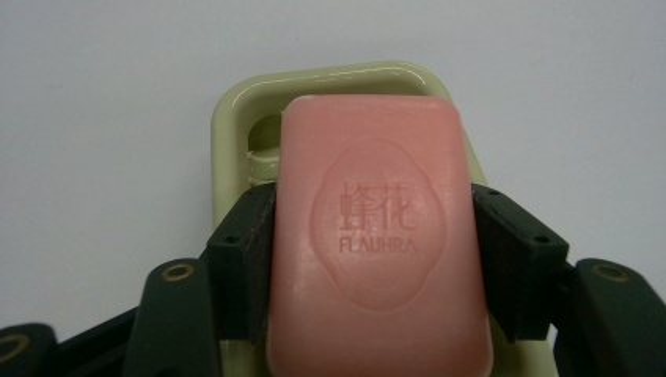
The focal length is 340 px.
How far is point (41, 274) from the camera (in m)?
0.125
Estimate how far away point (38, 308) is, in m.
0.120
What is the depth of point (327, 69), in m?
0.126
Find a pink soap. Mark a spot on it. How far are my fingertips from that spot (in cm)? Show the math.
Where the fingertips would meet: at (362, 211), depth: about 11.4 cm
Pink soap: at (377, 313), depth: about 7.3 cm
Forward = object depth - fingertip depth = 7.3 - 11.4 = -4.1 cm
Right of the fingertips: about 0.0 cm
Down from the fingertips: about 1.9 cm
Distance = sqrt(forward^2 + right^2 + down^2) = sqrt((-4.1)^2 + 0.0^2 + 1.9^2) = 4.5 cm
